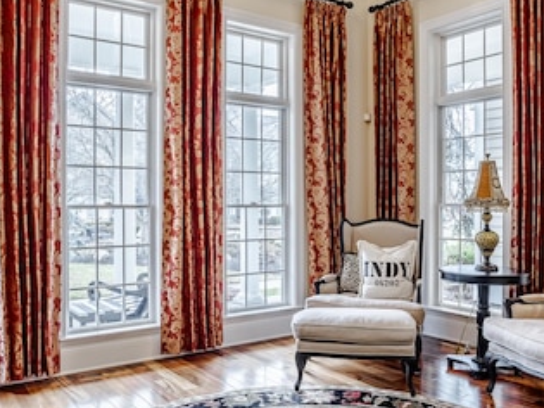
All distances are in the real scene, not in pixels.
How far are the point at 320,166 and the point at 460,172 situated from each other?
124 cm

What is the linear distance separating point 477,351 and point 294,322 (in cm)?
146

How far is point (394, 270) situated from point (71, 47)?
116 inches

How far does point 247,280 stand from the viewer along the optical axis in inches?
203

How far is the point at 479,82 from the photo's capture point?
488cm

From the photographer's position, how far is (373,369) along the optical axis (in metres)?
4.12

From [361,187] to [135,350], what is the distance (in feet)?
8.74

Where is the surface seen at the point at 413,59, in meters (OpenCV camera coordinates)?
(1.30, -1.33, 5.22)

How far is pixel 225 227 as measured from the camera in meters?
4.86

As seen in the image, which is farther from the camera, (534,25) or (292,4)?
(292,4)

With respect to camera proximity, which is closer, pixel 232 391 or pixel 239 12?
pixel 232 391

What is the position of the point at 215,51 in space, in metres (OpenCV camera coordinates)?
(-0.47, -1.26, 4.64)

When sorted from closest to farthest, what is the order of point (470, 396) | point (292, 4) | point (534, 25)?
point (470, 396) → point (534, 25) → point (292, 4)

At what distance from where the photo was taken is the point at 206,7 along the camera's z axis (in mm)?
4589

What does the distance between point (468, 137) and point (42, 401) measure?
3909 mm

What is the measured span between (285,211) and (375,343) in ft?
6.59

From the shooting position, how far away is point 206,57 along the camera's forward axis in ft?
15.1

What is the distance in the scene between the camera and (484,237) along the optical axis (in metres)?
4.09

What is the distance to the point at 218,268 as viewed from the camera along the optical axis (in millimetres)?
4672

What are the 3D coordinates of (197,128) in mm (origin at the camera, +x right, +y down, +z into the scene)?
(-595, -602, 4512)

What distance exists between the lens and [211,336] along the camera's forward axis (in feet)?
15.2

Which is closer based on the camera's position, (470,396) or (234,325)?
(470,396)

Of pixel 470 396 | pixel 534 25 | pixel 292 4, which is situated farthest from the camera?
pixel 292 4
